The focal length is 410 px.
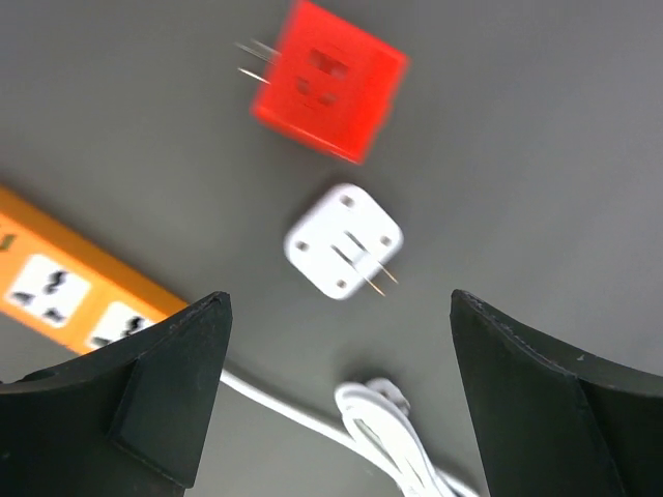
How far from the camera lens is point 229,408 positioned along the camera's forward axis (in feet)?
0.952

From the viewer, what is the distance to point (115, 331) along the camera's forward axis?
23.9 centimetres

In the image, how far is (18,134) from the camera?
0.239m

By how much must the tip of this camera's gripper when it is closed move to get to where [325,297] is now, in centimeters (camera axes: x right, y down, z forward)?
(-0.9, 1.4, 13.1)

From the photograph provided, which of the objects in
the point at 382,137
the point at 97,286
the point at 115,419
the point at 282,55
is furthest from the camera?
the point at 382,137

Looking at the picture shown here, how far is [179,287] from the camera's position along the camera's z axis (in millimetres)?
268

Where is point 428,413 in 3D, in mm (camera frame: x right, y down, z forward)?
(70, 126, 309)

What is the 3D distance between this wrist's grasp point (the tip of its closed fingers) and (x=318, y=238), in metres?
0.109

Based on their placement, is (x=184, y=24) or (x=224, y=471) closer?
(x=184, y=24)

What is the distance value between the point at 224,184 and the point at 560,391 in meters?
0.226

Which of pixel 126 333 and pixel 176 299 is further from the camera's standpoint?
pixel 176 299

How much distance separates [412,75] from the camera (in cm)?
25.6

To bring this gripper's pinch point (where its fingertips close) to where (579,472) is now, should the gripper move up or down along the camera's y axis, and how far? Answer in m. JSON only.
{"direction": "down", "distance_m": 0.020}

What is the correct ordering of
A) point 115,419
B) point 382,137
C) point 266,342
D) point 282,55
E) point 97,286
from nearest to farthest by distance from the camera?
point 115,419
point 282,55
point 97,286
point 382,137
point 266,342

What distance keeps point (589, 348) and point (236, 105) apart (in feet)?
1.031

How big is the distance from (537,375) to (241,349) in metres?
0.231

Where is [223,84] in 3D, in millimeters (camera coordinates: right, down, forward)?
(-69, -100, 245)

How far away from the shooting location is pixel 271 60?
0.803 ft

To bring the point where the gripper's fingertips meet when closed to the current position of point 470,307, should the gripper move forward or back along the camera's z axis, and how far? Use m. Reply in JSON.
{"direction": "back", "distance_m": 0.024}

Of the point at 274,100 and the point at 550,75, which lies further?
the point at 550,75

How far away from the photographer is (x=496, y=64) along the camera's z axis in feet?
0.854

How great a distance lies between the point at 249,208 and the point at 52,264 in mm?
116

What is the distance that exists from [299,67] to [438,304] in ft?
0.604

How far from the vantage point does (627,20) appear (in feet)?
0.864

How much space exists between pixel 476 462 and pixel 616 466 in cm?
30.4

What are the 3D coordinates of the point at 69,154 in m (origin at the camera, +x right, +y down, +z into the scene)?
(-0.163, -0.058, 0.245)

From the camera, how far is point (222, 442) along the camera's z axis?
11.63 inches
